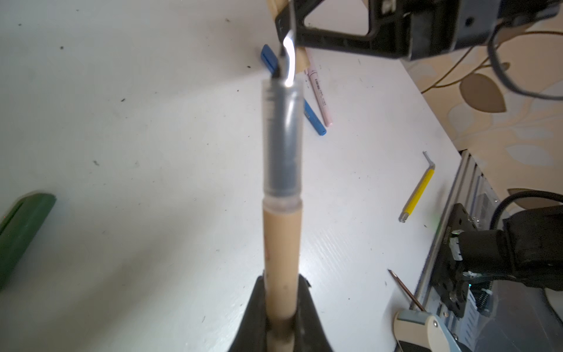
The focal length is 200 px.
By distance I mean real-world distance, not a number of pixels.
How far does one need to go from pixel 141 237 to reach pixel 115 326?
5.5 cm

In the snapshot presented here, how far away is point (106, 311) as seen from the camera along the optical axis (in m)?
0.13

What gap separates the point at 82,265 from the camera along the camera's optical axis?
0.442 feet

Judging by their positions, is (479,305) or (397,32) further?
(479,305)

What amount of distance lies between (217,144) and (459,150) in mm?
654

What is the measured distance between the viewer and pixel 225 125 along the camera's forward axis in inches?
8.43

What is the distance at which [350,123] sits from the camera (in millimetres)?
318

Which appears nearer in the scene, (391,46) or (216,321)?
(391,46)

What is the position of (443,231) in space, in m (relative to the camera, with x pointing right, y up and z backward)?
(0.294, -0.095, -0.355)

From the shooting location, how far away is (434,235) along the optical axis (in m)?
0.34

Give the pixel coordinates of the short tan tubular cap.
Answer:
(303, 61)

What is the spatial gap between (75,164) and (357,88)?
15.28 inches

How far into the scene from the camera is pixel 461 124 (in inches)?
20.15

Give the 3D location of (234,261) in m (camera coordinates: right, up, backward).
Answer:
(-0.043, -0.074, -0.180)

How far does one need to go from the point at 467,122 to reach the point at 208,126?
63.4 cm

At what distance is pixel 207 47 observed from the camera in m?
0.23

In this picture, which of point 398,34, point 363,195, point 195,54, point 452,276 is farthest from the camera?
point 452,276

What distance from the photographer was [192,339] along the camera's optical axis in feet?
0.49
